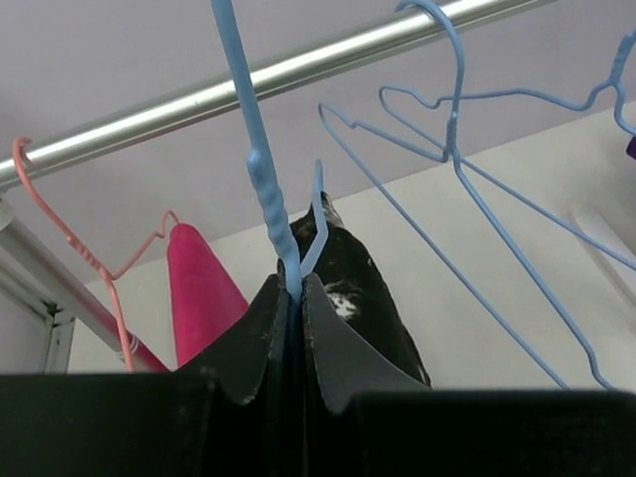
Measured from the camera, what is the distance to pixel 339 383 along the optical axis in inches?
2.92

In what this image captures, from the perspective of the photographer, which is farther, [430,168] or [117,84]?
[430,168]

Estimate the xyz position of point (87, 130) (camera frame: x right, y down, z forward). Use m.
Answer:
(-0.125, -0.058, 0.268)

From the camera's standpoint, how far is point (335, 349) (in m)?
0.090

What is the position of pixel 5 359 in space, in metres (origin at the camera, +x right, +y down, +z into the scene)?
(-0.484, 0.187, 0.765)

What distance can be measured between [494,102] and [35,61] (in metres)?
0.615

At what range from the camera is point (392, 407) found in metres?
0.033

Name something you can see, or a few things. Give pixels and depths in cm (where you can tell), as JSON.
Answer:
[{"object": "blue hanger", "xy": [253, 155]}, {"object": "rail", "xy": [389, 38], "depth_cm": 24.8}]

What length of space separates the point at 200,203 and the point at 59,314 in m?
0.340

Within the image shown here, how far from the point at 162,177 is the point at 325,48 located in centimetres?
53.4

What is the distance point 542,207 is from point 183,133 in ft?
1.664

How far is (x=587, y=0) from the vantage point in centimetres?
65.3

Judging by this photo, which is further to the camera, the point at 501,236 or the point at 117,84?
the point at 501,236

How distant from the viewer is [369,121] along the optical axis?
730 mm

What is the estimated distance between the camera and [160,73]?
61.5 centimetres

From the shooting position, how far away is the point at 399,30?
0.810 feet

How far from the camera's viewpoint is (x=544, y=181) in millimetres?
745

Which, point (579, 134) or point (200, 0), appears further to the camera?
point (579, 134)
